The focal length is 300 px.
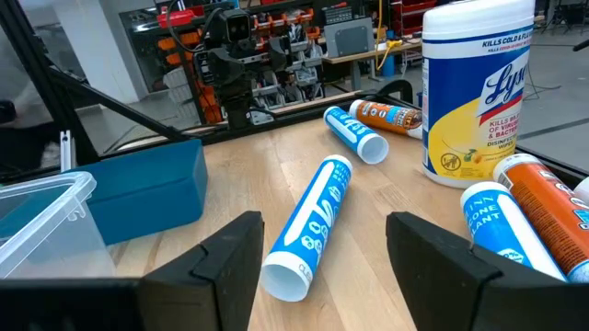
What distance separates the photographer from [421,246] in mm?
78

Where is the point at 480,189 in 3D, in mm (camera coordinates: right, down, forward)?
(182, 23, 288)

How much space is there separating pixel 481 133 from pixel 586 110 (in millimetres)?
2860

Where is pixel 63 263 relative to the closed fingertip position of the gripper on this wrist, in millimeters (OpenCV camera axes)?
(-193, 57, 119)

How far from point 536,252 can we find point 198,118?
274.4 cm

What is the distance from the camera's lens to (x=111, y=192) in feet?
1.310

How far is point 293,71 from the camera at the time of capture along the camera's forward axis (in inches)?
87.16

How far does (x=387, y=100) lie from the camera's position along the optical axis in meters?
0.723

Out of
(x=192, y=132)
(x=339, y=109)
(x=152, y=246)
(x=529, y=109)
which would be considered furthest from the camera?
(x=529, y=109)

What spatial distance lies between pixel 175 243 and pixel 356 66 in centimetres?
244.6

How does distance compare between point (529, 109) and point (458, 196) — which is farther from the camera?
point (529, 109)

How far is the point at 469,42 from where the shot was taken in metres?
0.299

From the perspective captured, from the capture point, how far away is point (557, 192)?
0.260m

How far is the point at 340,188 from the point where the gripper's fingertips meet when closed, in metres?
0.257

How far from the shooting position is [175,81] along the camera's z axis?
8.381ft

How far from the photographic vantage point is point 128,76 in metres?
4.961

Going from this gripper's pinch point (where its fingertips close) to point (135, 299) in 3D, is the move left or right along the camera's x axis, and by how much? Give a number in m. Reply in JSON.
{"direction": "left", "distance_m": 0.029}

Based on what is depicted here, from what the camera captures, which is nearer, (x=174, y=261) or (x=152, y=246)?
(x=174, y=261)

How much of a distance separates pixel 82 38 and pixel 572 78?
6.521 metres

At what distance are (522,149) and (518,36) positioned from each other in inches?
6.66

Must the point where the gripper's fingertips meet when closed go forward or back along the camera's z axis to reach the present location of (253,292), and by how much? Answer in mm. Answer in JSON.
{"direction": "back", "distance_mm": 21}

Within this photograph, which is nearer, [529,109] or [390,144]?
[390,144]

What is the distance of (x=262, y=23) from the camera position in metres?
2.077

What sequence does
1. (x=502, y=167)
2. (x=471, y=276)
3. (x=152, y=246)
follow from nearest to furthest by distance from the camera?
1. (x=471, y=276)
2. (x=502, y=167)
3. (x=152, y=246)

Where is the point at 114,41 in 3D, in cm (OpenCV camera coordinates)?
(-294.2, -202.4, 474.0)

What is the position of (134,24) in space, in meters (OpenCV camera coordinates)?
(-2.617, -2.310, 4.747)

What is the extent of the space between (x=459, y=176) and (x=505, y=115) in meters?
0.086
